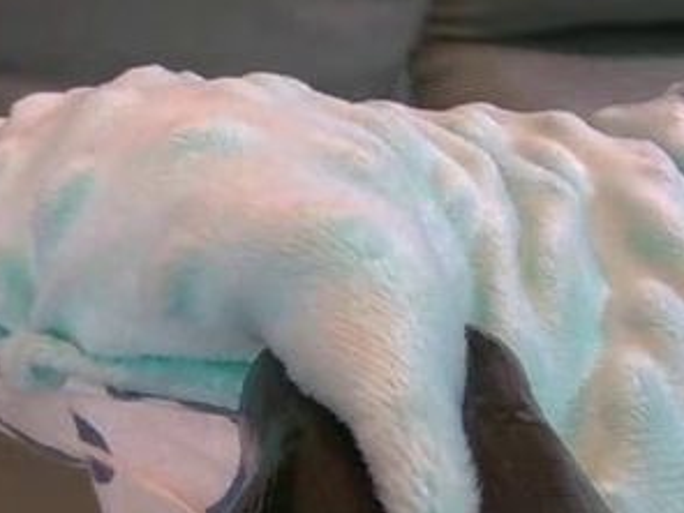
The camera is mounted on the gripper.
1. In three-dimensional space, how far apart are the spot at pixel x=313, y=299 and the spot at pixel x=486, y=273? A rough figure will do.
Straight line: 43 millimetres.
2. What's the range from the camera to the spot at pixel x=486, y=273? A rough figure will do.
It's about 117 millimetres away.
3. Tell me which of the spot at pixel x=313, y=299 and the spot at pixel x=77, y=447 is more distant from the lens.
The spot at pixel x=77, y=447.
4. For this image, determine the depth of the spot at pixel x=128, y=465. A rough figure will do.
It's about 138 millimetres away.
